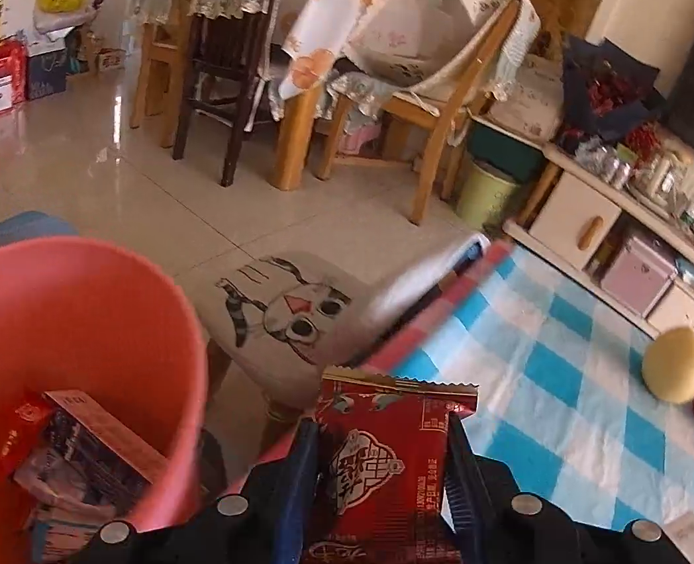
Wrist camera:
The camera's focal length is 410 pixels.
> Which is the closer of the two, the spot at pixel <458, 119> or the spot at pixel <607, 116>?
spot at pixel <607, 116>
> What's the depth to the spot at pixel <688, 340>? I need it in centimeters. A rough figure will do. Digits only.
29
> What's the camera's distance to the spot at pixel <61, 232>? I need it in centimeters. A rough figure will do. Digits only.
32
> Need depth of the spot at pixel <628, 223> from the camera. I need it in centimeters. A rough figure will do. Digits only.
119
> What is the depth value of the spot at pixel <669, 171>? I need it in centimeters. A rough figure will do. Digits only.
106
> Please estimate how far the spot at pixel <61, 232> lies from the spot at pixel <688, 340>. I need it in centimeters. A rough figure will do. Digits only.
62
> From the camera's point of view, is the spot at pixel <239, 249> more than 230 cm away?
No
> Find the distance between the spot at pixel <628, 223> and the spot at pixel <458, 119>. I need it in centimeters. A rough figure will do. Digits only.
73
